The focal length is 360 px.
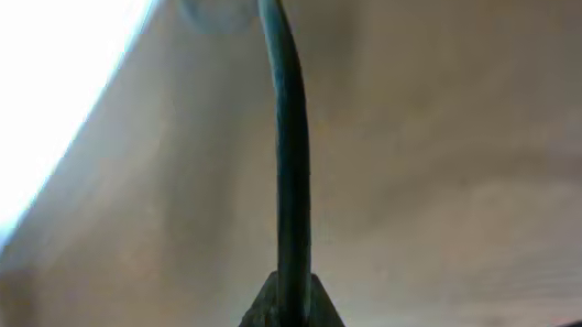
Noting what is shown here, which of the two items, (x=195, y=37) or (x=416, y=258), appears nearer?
(x=416, y=258)

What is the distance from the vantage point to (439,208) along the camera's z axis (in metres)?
0.237

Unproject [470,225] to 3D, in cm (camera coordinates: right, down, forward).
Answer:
(11.5, 4.0, 22.7)

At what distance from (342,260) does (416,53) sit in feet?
0.547

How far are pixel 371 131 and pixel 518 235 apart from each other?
11.4cm

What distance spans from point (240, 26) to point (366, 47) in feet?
0.426

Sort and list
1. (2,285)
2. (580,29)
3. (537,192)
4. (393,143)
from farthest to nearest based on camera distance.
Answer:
(2,285), (393,143), (537,192), (580,29)

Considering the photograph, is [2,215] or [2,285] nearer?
[2,215]

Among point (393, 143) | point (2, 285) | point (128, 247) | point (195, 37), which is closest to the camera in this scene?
point (393, 143)

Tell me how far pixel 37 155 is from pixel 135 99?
0.998 feet

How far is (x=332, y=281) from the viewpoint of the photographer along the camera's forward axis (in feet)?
0.981

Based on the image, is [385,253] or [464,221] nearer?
[464,221]

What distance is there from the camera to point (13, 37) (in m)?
0.383

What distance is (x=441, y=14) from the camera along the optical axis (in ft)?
0.725

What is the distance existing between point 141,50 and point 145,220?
0.215m

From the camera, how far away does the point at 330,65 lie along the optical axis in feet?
0.898

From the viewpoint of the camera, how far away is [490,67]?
208mm

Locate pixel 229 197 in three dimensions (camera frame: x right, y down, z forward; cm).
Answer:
(-6.2, 3.4, 36.4)

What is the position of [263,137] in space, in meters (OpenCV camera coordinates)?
(-0.025, -0.024, 0.326)

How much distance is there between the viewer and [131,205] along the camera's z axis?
48.9cm

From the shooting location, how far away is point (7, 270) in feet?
3.028

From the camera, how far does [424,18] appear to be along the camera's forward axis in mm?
227

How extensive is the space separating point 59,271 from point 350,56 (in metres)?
0.710
